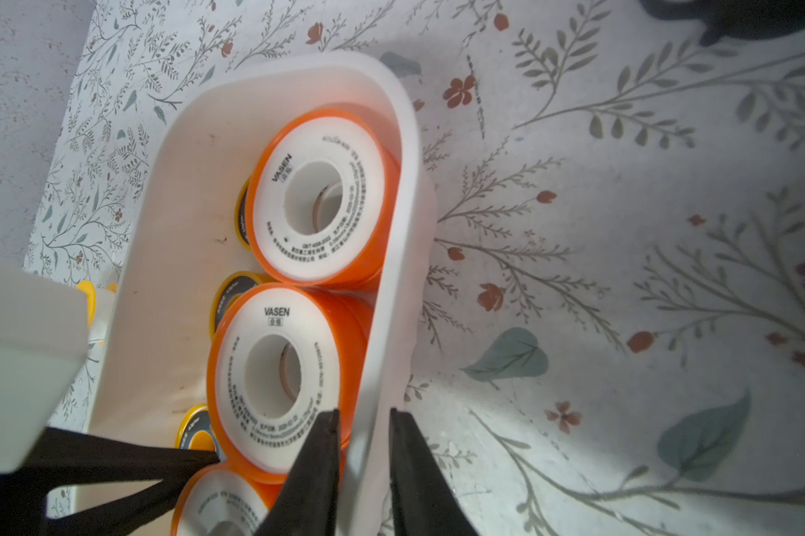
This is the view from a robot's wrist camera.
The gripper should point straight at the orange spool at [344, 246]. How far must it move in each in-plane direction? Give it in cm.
0.8 cm left, then 3.8 cm up
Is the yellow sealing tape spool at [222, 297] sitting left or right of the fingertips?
Left
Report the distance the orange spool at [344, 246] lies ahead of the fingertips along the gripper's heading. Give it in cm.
About 4.6 cm
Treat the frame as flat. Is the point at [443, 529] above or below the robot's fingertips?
Below
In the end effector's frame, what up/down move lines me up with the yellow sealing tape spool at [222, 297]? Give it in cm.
2.2 cm down
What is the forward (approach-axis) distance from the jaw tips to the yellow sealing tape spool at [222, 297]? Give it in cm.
About 10.1 cm
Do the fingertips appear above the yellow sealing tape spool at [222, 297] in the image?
No
